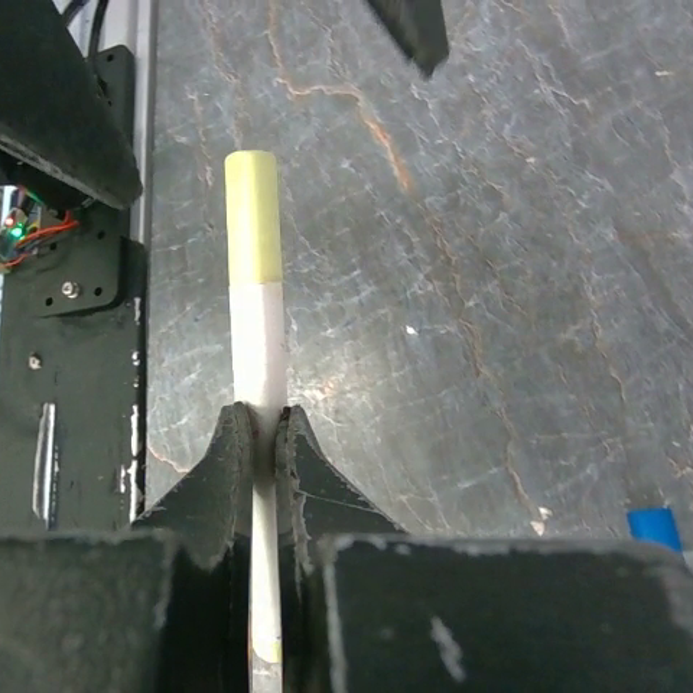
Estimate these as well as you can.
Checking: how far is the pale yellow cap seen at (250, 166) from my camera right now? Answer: Approximately 14.3 centimeters.
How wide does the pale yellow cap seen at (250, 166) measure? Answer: Around 1.2 centimeters, I'd say.
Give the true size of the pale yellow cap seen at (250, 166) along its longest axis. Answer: It comes to about 3.0 centimeters.
